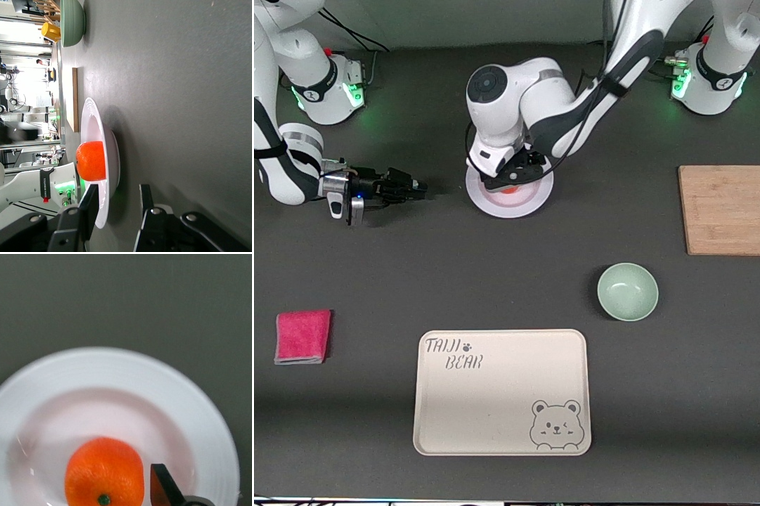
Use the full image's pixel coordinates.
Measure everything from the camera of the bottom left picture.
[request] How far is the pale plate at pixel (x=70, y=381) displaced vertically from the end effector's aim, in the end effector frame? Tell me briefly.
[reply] 5.1 centimetres up in the wrist view.
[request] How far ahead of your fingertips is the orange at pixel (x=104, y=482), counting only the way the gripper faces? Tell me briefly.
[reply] 4.5 centimetres forward.
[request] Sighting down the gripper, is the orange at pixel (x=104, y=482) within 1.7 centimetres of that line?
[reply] No.
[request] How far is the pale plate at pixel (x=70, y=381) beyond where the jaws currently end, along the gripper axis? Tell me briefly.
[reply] Roughly 8.3 centimetres ahead of the tips.
